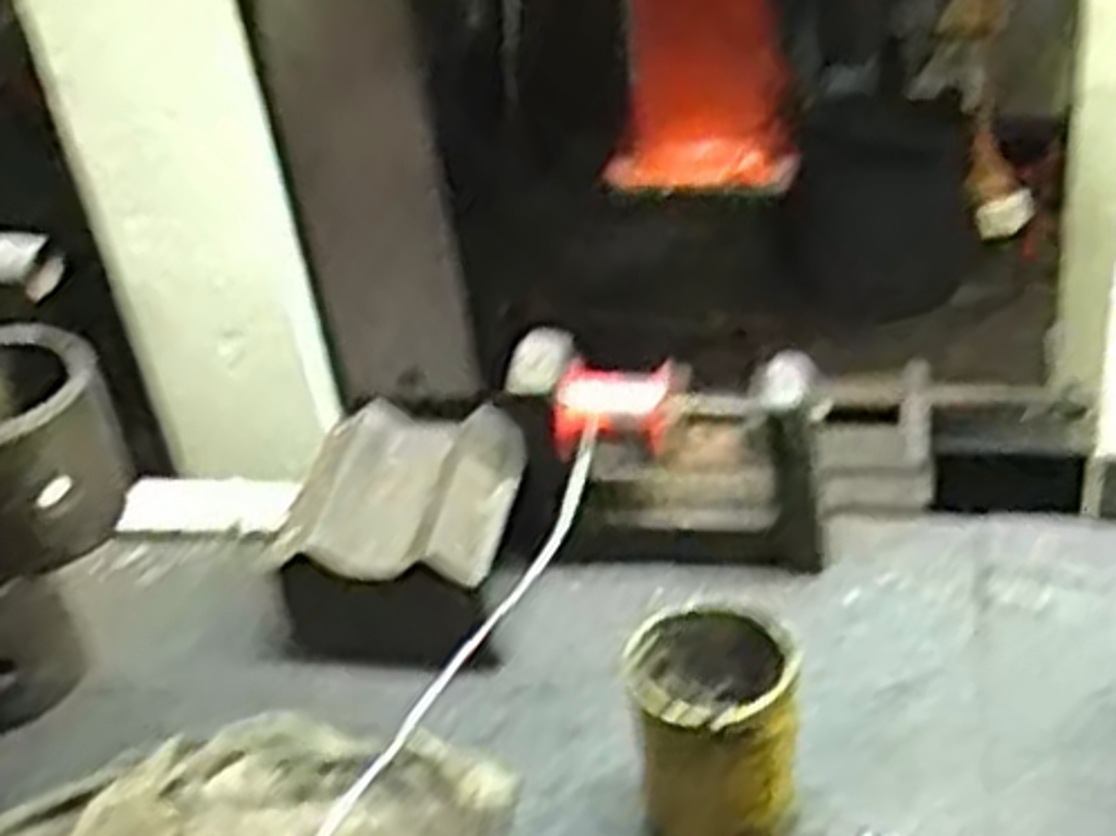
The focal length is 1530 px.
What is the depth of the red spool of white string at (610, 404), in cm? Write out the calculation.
Opposite edges: (552, 393), (680, 393)
Real span ~ 6.8 cm
Span in pixels = 680 - 552 = 128 px
Distance from the camera = focal length * real span / span in pixels = 1530 * 6.8 / 128 = 81.3 cm
